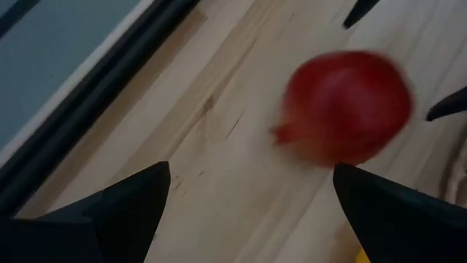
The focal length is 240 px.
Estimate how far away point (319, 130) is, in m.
0.137
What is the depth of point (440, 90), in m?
0.217
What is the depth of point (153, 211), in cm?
8.8
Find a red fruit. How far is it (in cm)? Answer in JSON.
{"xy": [343, 106], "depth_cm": 13.3}
